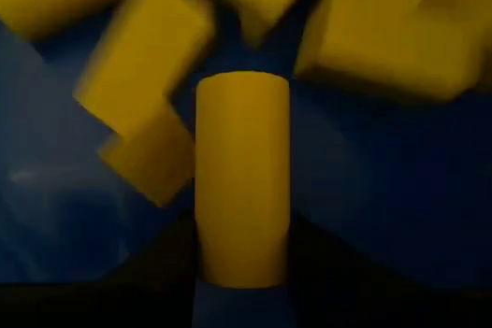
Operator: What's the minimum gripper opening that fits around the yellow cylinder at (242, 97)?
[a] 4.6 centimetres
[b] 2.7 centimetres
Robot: b
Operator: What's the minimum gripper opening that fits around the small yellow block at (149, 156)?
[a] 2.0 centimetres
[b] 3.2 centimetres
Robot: b
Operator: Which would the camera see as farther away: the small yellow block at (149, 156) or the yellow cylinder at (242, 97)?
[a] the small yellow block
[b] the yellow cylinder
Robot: a
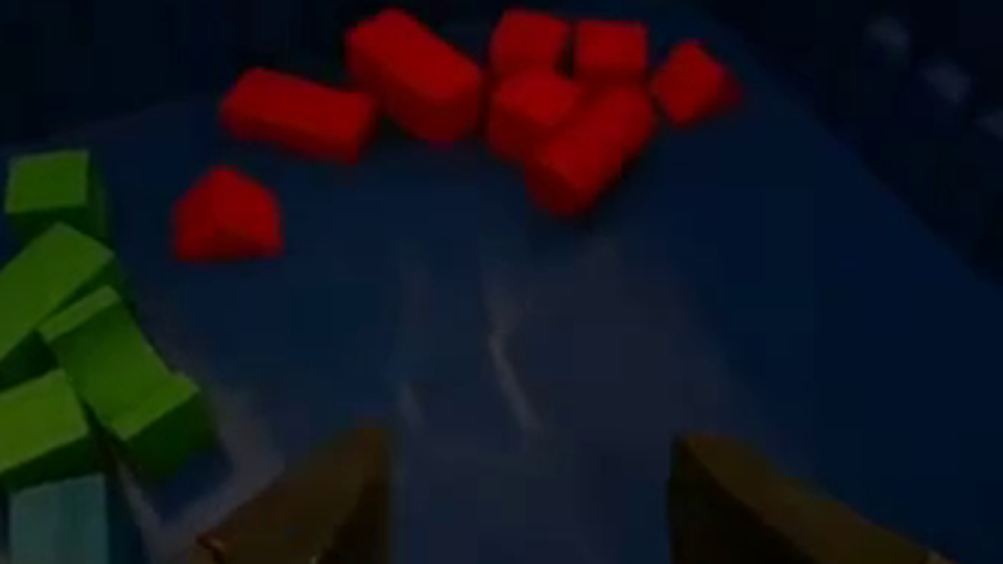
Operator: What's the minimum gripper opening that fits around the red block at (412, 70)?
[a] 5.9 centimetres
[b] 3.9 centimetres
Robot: b
